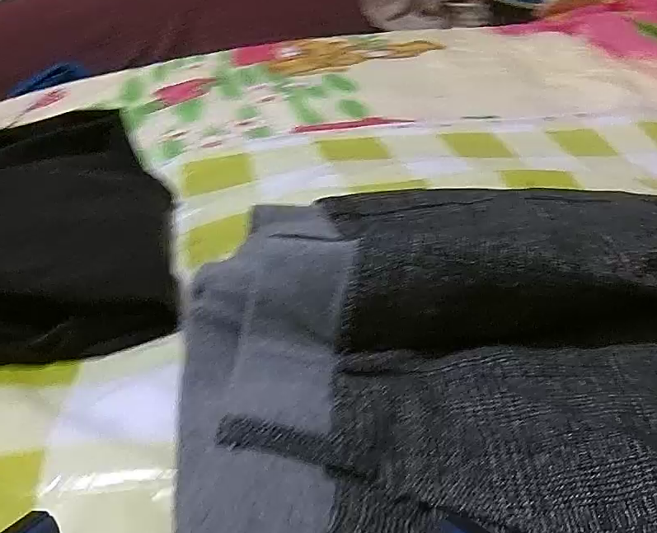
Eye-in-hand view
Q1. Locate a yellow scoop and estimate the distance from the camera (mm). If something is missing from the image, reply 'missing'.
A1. missing

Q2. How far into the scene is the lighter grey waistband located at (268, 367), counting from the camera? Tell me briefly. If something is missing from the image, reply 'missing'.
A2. The depth of the lighter grey waistband located at (268, 367) is 235 millimetres.

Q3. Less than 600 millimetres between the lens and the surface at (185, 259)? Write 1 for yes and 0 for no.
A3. 1

